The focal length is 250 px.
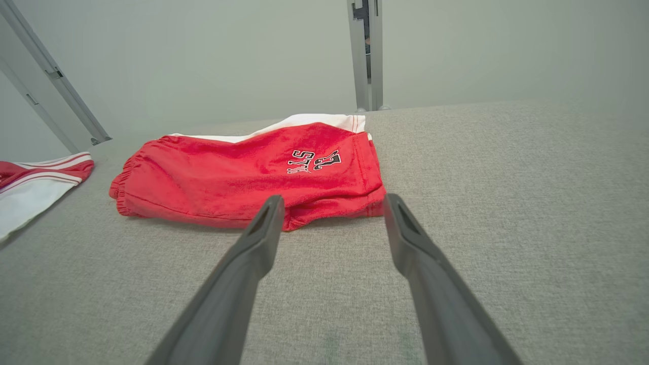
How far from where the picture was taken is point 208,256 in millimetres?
229

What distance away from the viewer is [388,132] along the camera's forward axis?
0.352 m

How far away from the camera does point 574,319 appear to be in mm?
151

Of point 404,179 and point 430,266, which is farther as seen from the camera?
point 404,179

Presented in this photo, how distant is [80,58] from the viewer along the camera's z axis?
756mm

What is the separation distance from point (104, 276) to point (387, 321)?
0.865 feet

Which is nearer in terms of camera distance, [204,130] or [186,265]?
[186,265]

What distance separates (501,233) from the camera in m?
0.202

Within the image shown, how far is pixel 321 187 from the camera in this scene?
243 millimetres

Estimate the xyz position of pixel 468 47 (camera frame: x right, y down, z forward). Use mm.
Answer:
(354, -330, 604)

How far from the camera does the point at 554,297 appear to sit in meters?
0.162

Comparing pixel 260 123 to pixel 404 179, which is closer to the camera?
pixel 404 179

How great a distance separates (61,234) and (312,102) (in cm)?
62.5

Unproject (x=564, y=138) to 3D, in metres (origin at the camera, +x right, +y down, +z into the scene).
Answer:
(0.285, -0.052, 0.288)

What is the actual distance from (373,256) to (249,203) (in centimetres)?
11.8

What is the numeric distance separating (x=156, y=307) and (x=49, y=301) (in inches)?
5.15

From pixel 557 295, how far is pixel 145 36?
38.91 inches

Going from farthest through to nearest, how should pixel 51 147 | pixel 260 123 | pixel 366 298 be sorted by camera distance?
1. pixel 51 147
2. pixel 260 123
3. pixel 366 298

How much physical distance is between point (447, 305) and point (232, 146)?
302 millimetres

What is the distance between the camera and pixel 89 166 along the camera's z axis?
41.6 centimetres

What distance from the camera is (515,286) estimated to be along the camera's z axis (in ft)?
0.560

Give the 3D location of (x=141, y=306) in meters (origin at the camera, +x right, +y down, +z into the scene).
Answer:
(-0.153, 0.105, 0.204)

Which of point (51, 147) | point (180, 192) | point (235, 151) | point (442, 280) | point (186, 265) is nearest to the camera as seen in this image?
point (442, 280)
